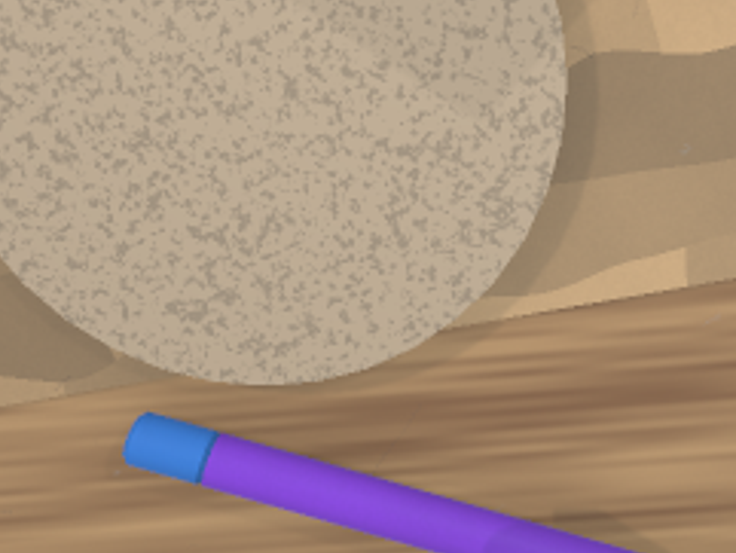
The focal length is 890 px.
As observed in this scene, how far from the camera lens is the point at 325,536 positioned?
0.541 feet

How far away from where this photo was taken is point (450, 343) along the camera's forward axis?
149 millimetres

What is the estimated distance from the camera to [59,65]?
0.459 ft

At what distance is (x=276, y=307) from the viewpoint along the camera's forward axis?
14.7cm

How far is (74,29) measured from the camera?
0.138m

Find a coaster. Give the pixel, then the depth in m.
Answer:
(242, 59), 0.134 m

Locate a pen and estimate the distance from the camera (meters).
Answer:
(505, 542), 0.150 meters

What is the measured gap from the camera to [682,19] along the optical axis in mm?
124

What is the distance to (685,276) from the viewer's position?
13.7 centimetres

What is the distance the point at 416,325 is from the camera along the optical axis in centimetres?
14.3
